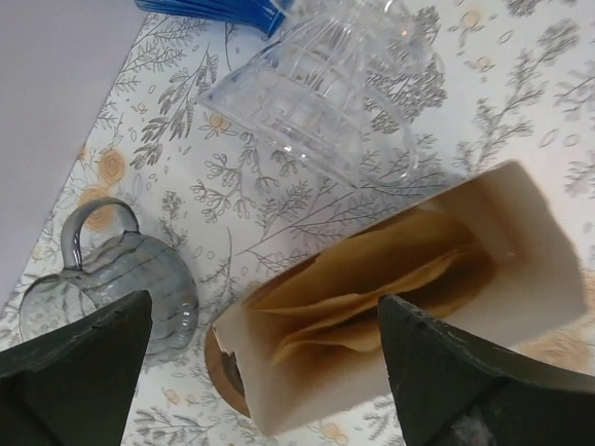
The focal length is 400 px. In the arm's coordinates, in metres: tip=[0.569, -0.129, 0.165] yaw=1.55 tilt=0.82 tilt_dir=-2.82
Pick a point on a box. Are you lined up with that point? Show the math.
Box: pixel (534, 295)
Going straight down, the gripper lands at: (294, 282)
Gap right in the image ≈ 0.094 m
Gap up in the image ≈ 0.005 m, after correcting for the viewing angle (in raw pixels, the point is below the landing spot)
Image right, in the arm's axes = (cos(yaw), sin(yaw)) = (cos(1.55), sin(1.55)) = (0.021, 1.000)
Image up, in the arm's axes = (-sin(yaw), cos(yaw)) = (-1.000, 0.021)
Move = gap right × image right + gap up × image up = 0.094 × (0.021, 1.000) + 0.005 × (-1.000, 0.021) = (-0.003, 0.094) m
Target = tip + move = (0.569, -0.129) + (-0.003, 0.094) = (0.566, -0.035) m
Distance to move = √((-0.003)² + 0.094²) = 0.094 m
Lined up (within 0.02 m)? 0.094 ≥ 0.02, so no
